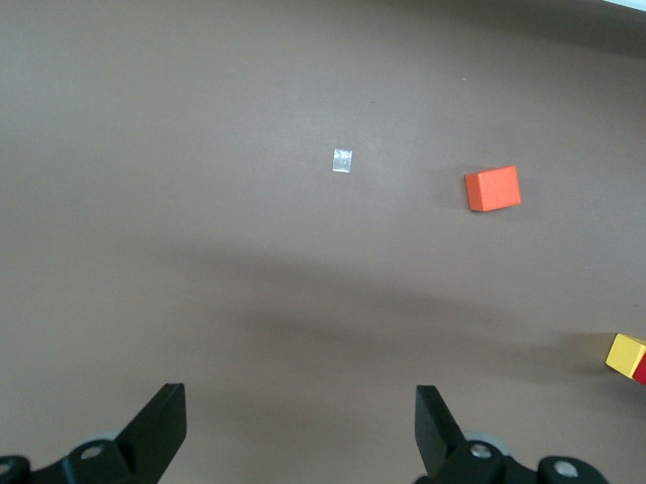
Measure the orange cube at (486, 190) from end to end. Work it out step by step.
Actual span ≈ 6.3 cm
Edges: (467, 194), (518, 184)
Apparent span = √((518 − 467)² + (194 − 184)²) = 52 px
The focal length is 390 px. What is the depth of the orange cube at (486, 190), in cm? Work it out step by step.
Depth = focal length × actual span ÷ apparent span = 390 × 6.3 ÷ 52 = 47.2 cm
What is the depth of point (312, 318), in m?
0.562
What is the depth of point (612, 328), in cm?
56.2
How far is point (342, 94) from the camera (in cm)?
52.3
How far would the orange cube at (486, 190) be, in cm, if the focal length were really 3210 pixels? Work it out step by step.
Depth = focal length × actual span ÷ apparent span = 3210 × 6.3 ÷ 52 = 388.9 cm
